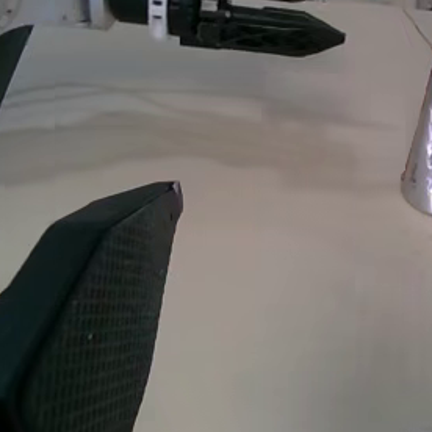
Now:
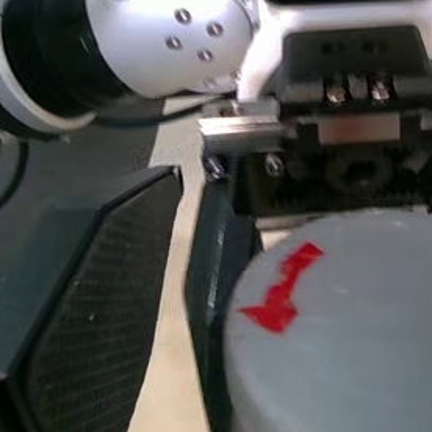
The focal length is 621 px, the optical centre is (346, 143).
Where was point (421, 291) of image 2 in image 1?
moved
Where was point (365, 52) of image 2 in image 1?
moved
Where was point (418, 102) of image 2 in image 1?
moved
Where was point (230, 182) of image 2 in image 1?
moved
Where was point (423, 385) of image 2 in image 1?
moved
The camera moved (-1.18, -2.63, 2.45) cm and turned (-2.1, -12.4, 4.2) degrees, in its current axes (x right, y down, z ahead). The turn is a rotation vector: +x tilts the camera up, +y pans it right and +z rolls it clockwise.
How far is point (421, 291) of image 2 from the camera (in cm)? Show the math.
In image 1: it moved, so can't triangulate
Estimated depth: about 8.2 cm
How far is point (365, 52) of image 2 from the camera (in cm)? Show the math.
In image 1: it moved, so can't triangulate
Estimated depth: about 14.3 cm
